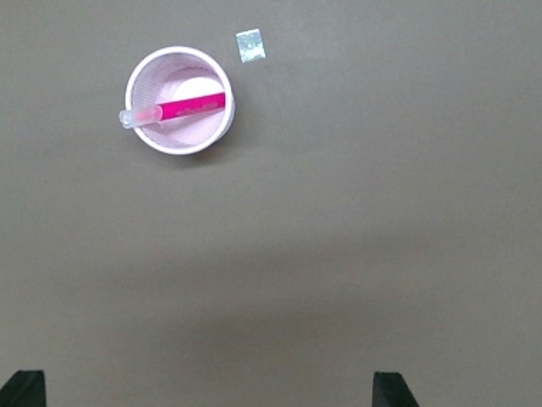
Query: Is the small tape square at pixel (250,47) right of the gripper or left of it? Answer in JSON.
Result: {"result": "right"}
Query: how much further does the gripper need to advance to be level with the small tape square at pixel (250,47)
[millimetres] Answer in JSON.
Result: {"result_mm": 404}
